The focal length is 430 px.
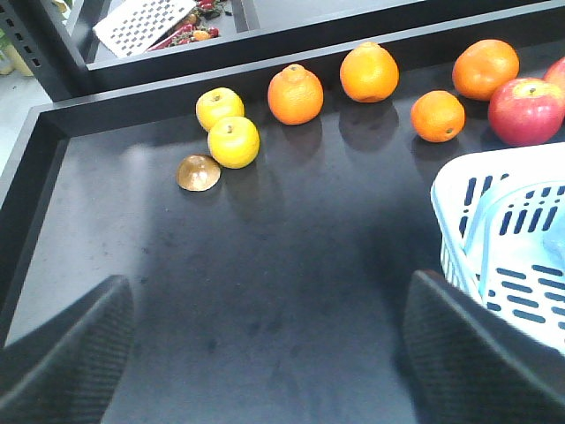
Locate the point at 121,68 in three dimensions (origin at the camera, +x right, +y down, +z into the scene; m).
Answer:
(-0.290, -0.241, 0.840)

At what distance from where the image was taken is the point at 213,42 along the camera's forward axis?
0.830 m

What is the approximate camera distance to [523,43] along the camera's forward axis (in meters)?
0.766

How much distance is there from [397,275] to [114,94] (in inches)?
22.19

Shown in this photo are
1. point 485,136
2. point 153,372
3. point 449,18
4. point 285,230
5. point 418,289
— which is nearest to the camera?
point 418,289

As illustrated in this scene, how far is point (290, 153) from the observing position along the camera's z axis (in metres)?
0.702

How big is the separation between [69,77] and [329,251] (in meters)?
0.564

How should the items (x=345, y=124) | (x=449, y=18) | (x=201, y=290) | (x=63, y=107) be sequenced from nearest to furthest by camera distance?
1. (x=201, y=290)
2. (x=345, y=124)
3. (x=63, y=107)
4. (x=449, y=18)

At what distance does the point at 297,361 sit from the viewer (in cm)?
49.1

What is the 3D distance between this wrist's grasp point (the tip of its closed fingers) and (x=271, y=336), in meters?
0.417

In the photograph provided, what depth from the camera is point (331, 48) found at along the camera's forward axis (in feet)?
2.472

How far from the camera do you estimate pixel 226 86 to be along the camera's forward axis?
771mm

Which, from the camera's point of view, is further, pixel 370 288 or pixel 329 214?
pixel 329 214

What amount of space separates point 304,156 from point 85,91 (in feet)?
1.456

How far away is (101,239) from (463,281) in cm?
50.1

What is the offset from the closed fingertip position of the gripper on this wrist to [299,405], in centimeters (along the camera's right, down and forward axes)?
(2.8, 19.2, 34.2)

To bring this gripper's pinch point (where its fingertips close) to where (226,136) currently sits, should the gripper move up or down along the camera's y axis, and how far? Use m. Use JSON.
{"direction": "up", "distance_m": 0.117}

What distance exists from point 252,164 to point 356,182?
0.169 meters

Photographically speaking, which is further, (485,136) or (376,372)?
(485,136)

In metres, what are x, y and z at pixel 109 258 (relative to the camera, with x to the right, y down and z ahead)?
(-0.233, 0.091, 0.626)

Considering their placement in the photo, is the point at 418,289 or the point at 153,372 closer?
the point at 418,289

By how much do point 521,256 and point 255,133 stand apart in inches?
15.52

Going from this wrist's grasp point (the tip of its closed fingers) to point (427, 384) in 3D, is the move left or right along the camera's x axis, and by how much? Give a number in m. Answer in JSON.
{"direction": "right", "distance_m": 0.037}

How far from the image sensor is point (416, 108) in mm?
646

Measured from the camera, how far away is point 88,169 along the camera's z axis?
75.9 centimetres

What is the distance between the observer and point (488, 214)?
479mm

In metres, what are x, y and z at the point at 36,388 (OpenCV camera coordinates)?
(-0.037, 0.030, 0.068)
